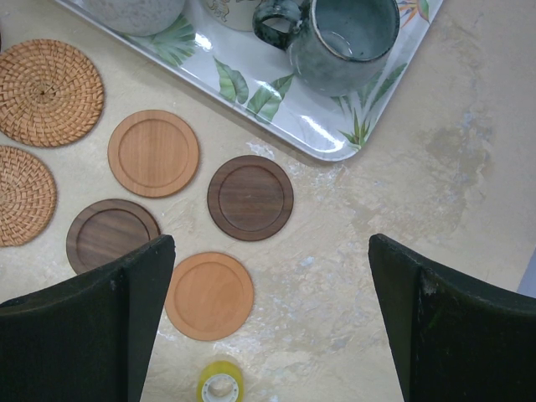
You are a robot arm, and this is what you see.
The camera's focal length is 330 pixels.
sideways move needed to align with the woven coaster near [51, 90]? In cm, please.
Left 22 cm
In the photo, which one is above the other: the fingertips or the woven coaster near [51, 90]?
The woven coaster near [51, 90]
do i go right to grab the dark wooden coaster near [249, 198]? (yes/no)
No
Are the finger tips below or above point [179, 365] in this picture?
Above
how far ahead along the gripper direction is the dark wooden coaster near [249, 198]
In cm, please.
14 cm
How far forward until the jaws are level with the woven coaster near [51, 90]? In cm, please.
21 cm
